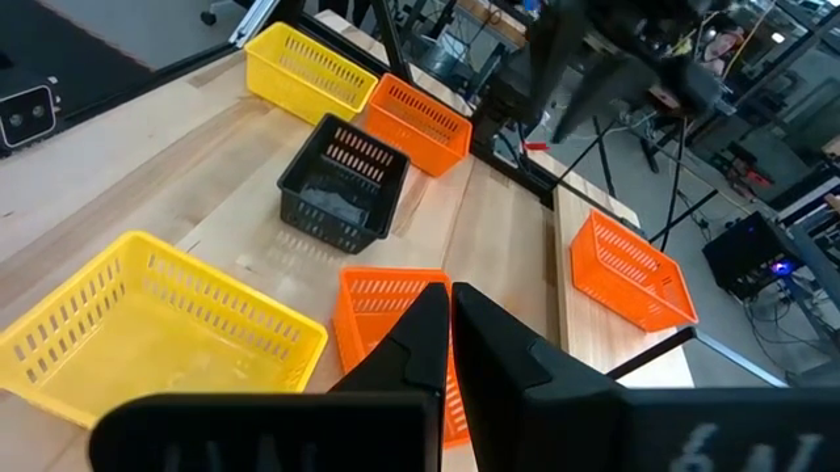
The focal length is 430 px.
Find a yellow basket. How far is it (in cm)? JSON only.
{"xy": [293, 58], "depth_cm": 59.9}
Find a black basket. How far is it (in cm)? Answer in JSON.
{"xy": [339, 184], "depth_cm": 50.5}
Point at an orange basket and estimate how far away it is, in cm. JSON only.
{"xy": [436, 150], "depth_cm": 58.1}
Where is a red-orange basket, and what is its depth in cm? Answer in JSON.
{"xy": [377, 290], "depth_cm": 39.4}
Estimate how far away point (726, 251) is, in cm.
326.4
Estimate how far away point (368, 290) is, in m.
0.39
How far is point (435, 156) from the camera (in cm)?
58.8
